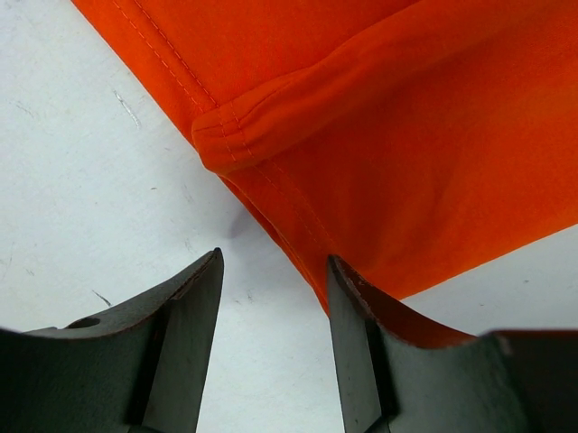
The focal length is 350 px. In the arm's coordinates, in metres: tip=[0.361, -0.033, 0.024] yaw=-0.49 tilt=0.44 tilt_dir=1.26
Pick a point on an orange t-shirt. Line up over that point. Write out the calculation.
Orange t-shirt: at (396, 135)
Spot straight below the gripper: (277, 247)
Gap right in the picture: about 0.045 m
Gap up in the picture: about 0.051 m
Picture right, in the arm's axes = (cos(yaw), sin(yaw)) = (cos(-0.49), sin(-0.49)) = (0.882, -0.471)
Picture up, in the arm's axes = (-sin(yaw), cos(yaw)) = (0.471, 0.882)
Move = gap right * picture right + gap up * picture up = 0.045 * (0.882, -0.471) + 0.051 * (0.471, 0.882) = (0.064, 0.024) m
New position = tip + move = (0.361, -0.033) + (0.064, 0.024) = (0.425, -0.009) m
Distance to move = sqrt(0.064^2 + 0.024^2) = 0.068 m
Lined up already (within 0.02 m)? 0.068 >= 0.02, so no
